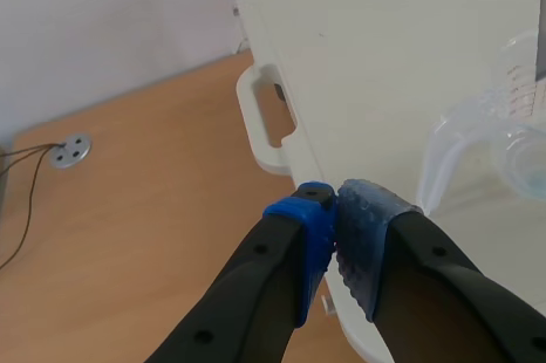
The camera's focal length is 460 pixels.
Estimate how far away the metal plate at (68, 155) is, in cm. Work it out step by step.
Actual size ≈ 7.4 cm
Edges: (53, 166), (88, 137)
Size in the image = sqrt((88 - 53)^2 + (166 - 137)^2) = 45 px
Depth = focal length * actual size / size in the image = 460 * 7.4 / 45 = 75.6 cm
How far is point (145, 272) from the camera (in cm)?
59.7
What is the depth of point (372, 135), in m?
0.373
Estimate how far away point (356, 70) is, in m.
0.423
